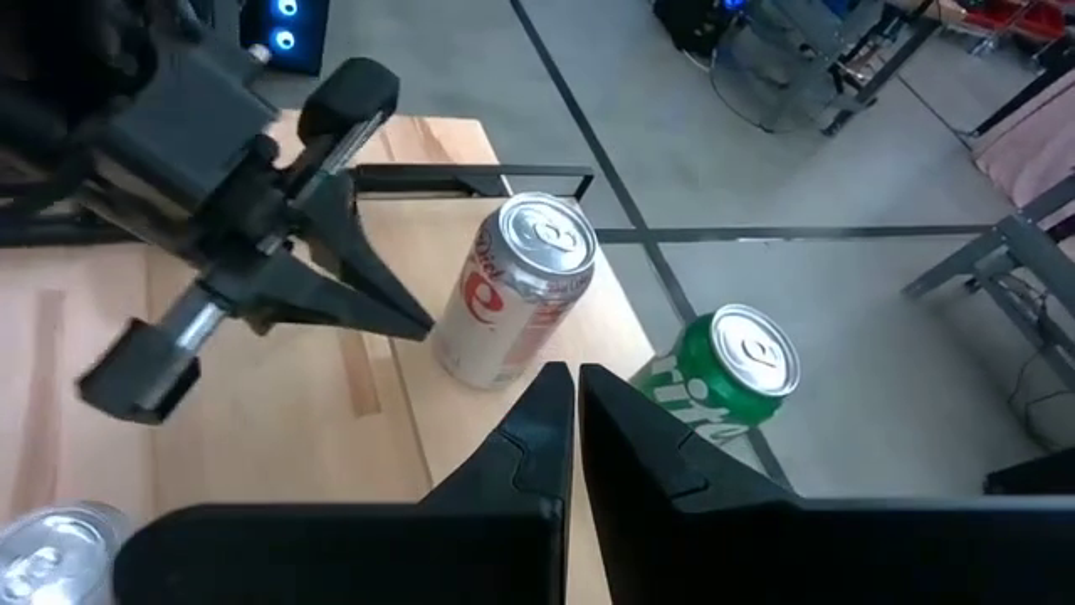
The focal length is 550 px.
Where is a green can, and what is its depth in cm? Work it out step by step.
Location: (723, 380)
Endpoints: (682, 332), (767, 417)
Size in pixels = √((767 - 682)² + (417 - 332)²) = 120 px
Actual size ≈ 6.1 cm
Depth = focal length · actual size / size in pixels = 550 · 6.1 / 120 = 28.0 cm
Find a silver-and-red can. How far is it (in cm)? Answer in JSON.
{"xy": [528, 268], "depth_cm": 26.8}
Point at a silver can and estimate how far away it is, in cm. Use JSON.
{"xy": [61, 543], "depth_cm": 25.2}
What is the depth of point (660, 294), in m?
1.914
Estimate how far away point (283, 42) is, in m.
1.748
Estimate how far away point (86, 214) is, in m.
0.452
